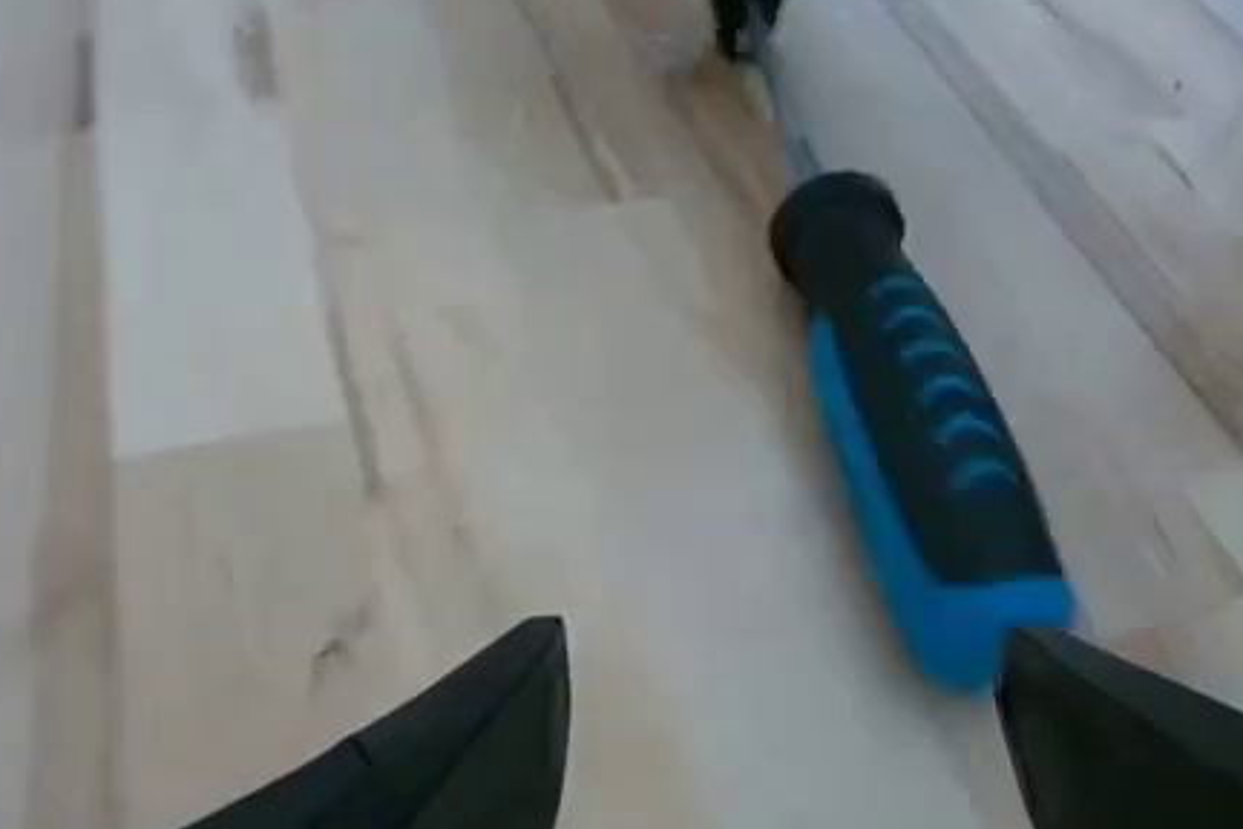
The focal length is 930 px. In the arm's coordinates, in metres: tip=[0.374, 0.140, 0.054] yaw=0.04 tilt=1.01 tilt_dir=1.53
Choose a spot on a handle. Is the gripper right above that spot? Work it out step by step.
Handle: pixel (916, 430)
Going straight down, the gripper lands at: (721, 826)
Offset right in the picture ≈ 0.035 m
Offset up in the picture ≈ 0.070 m
Picture right, in the arm's axes = (cos(yaw), sin(yaw)) = (cos(0.04), sin(0.04)) = (0.999, 0.040)
Picture up, in the arm's axes = (-sin(yaw), cos(yaw)) = (-0.040, 0.999)
Move = offset right × picture right + offset up × picture up = 0.035 × (0.999, 0.040) + 0.070 × (-0.040, 0.999) = (0.032, 0.071) m
Target = tip + move = (0.374, 0.140) + (0.032, 0.071) = (0.406, 0.211) m
Distance to move = √(0.032² + 0.071²) = 0.078 m
Lined up (within 0.02 m)? 0.078 ≥ 0.02, so no
